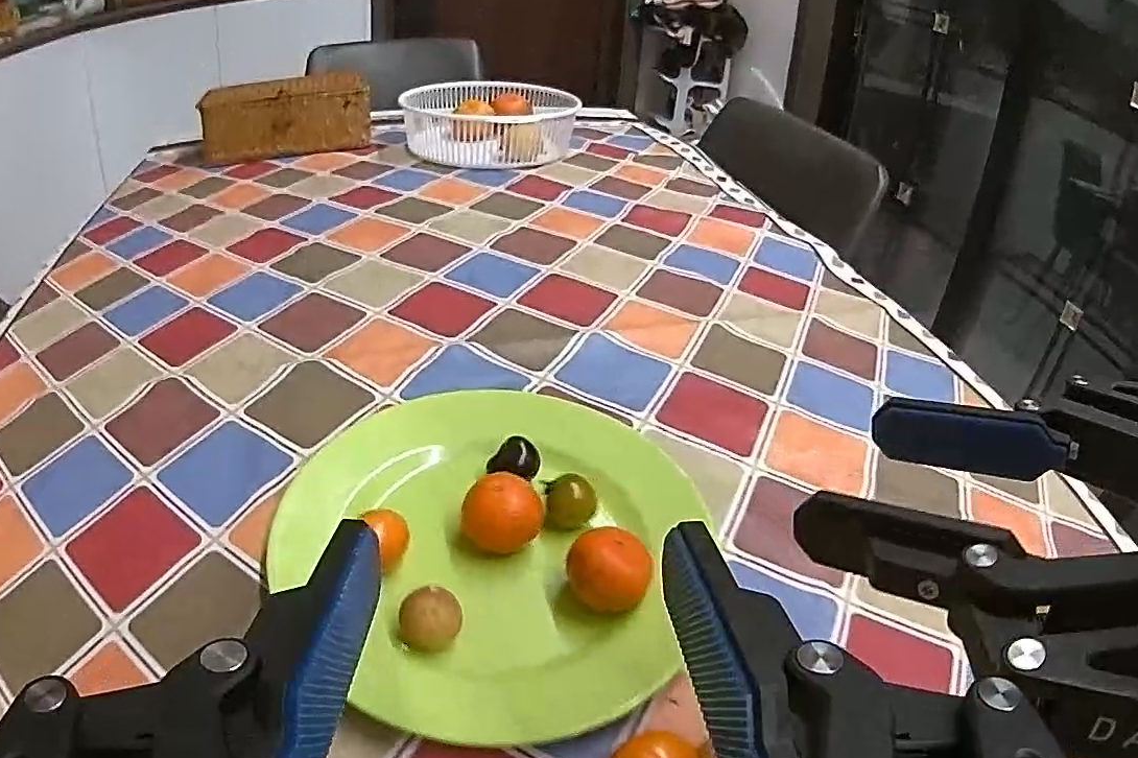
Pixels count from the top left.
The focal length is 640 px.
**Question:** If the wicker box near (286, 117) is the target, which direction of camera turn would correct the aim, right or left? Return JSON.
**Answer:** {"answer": "left"}

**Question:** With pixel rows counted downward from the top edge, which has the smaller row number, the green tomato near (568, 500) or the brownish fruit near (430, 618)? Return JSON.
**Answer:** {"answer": "the green tomato"}

